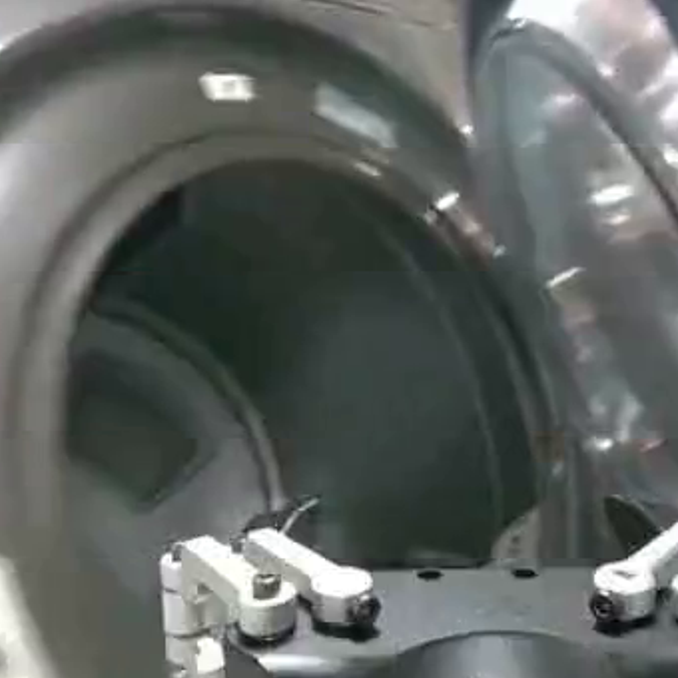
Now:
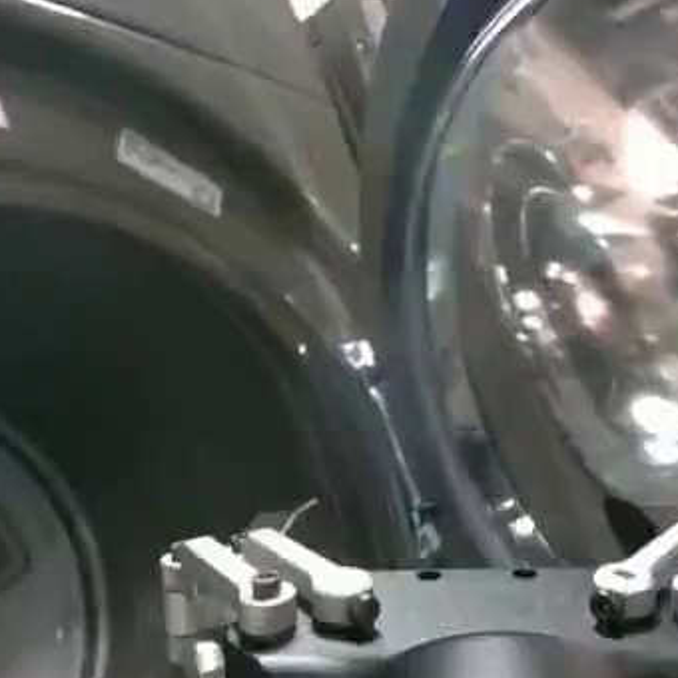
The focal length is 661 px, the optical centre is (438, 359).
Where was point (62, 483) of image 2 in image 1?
[232, 384]
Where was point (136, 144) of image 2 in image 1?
[330, 95]
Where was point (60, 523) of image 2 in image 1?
[233, 417]
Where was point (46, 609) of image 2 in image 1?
[231, 486]
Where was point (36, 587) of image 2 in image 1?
[221, 469]
